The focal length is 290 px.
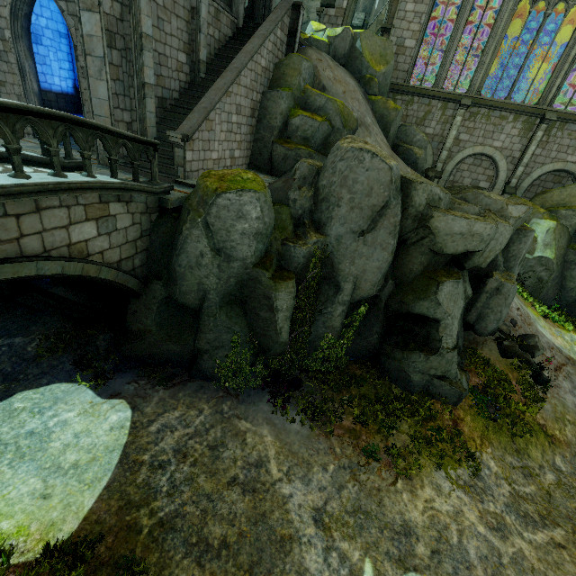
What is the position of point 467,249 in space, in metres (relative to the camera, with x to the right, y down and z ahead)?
(6.16, -1.31, 9.88)

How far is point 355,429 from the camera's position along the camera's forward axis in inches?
387

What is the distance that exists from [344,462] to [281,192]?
29.6 feet

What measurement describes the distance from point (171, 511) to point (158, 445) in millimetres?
1813

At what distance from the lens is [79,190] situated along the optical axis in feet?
19.5

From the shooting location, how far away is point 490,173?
2020 cm

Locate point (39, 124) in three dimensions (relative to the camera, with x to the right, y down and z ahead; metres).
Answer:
(-4.44, -2.91, 5.14)

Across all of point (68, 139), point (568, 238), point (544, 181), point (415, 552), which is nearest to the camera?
point (415, 552)

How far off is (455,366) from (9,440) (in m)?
14.0

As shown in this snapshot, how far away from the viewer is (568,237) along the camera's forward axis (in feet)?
57.2

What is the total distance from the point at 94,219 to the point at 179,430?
631 cm

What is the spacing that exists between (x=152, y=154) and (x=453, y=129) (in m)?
20.1

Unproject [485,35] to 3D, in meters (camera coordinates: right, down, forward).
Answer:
(29.35, -37.50, 42.78)

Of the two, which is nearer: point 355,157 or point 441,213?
point 355,157

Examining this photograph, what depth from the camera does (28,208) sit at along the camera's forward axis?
5211 millimetres

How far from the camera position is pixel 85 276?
676cm

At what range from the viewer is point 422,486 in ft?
27.8

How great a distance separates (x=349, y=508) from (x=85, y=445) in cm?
734

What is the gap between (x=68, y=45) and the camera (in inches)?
524

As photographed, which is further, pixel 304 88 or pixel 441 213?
pixel 304 88

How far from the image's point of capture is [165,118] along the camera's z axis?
10992 millimetres

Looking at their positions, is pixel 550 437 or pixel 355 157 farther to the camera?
pixel 550 437

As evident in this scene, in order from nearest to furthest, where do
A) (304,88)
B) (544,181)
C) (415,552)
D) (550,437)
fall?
1. (415,552)
2. (550,437)
3. (304,88)
4. (544,181)
